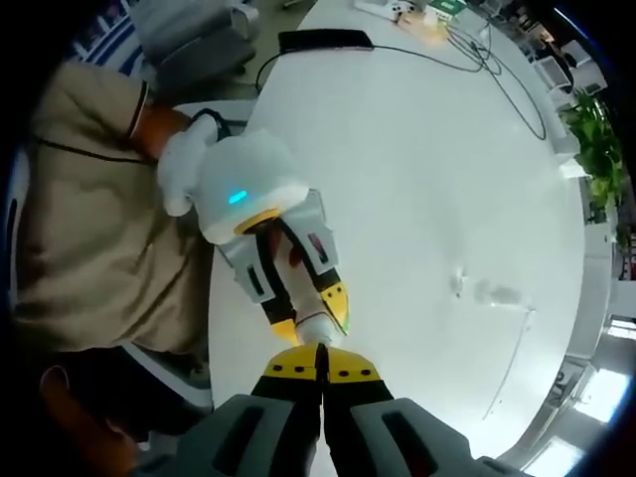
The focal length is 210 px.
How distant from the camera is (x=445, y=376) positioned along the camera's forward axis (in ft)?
0.80

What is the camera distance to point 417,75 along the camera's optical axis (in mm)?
259

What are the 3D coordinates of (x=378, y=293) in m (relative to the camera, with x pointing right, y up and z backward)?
(0.058, -0.055, -0.233)

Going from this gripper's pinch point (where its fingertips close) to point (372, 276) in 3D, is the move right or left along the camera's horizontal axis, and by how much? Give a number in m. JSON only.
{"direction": "right", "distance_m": 0.039}

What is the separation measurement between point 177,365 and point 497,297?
476 mm

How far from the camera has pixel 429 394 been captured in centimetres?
23.9

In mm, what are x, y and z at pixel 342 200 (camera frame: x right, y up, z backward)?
(17, 50, -231)

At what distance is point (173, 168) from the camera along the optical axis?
0.09m

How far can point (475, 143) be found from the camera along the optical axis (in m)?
0.27

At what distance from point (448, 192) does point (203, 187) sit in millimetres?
285

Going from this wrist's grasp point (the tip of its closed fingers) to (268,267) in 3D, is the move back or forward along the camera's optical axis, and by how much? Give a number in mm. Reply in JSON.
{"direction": "forward", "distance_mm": 40}

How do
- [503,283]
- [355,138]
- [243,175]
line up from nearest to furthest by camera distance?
[243,175]
[355,138]
[503,283]

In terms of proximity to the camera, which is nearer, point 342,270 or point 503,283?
point 342,270

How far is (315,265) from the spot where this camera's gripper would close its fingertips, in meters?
0.06

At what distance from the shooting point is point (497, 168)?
0.27 m

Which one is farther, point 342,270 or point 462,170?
point 462,170

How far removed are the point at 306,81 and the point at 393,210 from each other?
218mm

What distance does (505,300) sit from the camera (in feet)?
0.54

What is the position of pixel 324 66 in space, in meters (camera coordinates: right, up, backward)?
(-0.004, 0.275, -0.237)

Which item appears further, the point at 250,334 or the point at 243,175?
the point at 250,334

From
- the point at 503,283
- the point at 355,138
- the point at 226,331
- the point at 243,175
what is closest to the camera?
the point at 243,175

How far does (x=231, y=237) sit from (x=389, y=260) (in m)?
0.18

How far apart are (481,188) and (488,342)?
10.32 inches

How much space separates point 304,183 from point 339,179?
0.413 ft

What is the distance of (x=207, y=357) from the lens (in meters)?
0.26

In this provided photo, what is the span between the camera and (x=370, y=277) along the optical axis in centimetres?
23.2

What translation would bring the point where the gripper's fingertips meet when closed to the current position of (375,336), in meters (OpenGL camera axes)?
(0.046, -0.053, -0.103)
